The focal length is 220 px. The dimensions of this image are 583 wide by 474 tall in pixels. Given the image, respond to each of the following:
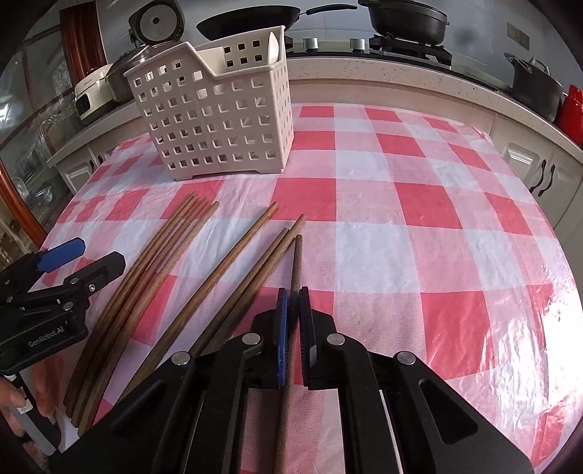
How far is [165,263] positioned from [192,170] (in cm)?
11.8

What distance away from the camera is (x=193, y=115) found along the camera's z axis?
0.171m

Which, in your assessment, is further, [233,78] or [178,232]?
[178,232]

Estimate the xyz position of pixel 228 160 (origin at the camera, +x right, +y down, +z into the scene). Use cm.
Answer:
(-6.5, -8.1, 21.0)

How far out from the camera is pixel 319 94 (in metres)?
0.348

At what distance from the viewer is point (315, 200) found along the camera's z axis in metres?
0.188

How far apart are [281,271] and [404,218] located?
10.5 centimetres

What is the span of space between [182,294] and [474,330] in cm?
19.9

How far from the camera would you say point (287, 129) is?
219 millimetres

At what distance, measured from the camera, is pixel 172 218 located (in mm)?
190

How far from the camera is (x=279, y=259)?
15.3 centimetres

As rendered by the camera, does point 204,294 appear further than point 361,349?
Yes

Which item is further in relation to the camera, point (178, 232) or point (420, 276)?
point (178, 232)

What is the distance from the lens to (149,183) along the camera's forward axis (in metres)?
0.250

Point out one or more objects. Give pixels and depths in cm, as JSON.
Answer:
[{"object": "cream perforated basket", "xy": [218, 120], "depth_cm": 17.5}, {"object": "white utensil", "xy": [273, 47], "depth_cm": 15.0}, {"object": "red-and-white checked tablecloth", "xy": [437, 237], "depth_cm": 15.0}]

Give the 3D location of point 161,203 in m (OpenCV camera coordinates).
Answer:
(-0.144, -0.041, 0.214)

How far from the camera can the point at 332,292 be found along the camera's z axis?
13.3 cm

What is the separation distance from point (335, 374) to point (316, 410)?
0.153 feet
